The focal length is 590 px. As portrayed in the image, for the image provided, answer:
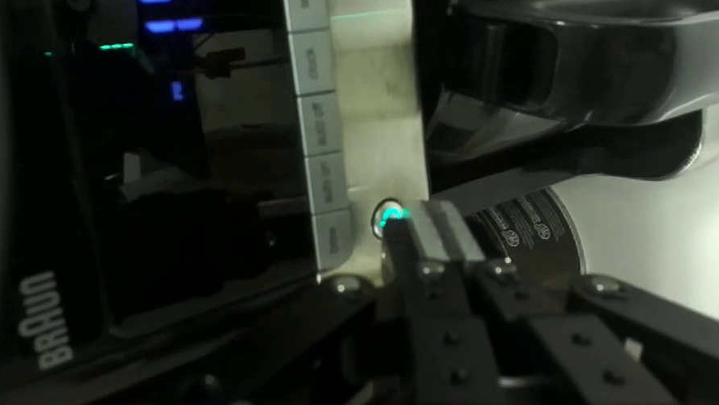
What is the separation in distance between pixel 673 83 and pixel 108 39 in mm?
151

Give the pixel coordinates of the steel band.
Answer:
[379, 88]

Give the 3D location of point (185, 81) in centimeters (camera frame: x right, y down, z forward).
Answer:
(-4.2, -3.0, 14.2)

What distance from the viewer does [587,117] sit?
7.13 inches

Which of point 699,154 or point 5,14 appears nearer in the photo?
point 5,14

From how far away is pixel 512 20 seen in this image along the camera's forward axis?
186 millimetres

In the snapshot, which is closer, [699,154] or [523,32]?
[523,32]

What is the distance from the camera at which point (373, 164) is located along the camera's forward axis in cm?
17.0

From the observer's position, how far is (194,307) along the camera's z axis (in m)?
0.15

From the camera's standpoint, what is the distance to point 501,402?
0.09m

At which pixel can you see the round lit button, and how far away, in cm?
(389, 216), 16.9 cm

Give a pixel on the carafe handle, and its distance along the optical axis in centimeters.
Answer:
(622, 57), 17.2 centimeters

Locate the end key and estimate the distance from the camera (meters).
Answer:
(334,240), 0.165 meters

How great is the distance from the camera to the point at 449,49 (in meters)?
0.21

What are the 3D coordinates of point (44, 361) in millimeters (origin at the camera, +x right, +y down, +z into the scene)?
(-72, 36, 132)

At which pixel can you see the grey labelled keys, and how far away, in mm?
[315,103], 159 mm

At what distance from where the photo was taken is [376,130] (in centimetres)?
17.0

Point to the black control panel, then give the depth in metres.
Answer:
(241,235), 0.154 metres

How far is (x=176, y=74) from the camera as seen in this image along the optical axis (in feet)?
0.46

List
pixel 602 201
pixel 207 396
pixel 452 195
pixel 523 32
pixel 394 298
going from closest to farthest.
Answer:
pixel 207 396 → pixel 394 298 → pixel 523 32 → pixel 452 195 → pixel 602 201

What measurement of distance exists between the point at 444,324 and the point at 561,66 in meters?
0.11

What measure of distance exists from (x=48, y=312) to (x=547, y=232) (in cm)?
30.5

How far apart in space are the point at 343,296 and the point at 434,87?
4.80 inches
